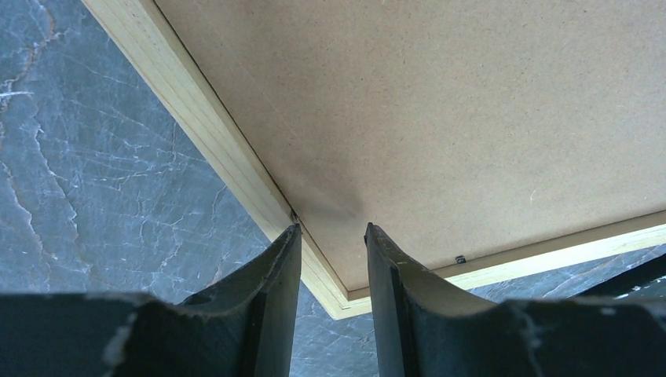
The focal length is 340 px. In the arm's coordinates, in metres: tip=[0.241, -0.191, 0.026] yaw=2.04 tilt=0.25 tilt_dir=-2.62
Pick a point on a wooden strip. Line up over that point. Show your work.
Wooden strip: at (133, 21)
Spot straight below the gripper: (334, 215)
Offset right in the image ≈ -0.059 m
Offset up in the image ≈ 0.084 m
Image right, in the arm's axes = (cos(yaw), sin(yaw)) = (cos(2.04), sin(2.04)) = (-0.452, 0.892)
Image up, in the arm's axes = (-sin(yaw), cos(yaw)) = (-0.892, -0.452)
Move = offset right · image right + offset up · image up = -0.059 · (-0.452, 0.892) + 0.084 · (-0.892, -0.452) = (-0.048, -0.091) m
New position = tip + move = (0.241, -0.191) + (-0.048, -0.091) = (0.193, -0.282) m
Distance to move = √((-0.048)² + (-0.091)²) = 0.103 m
Already lined up (within 0.02 m)? 0.103 ≥ 0.02, so no
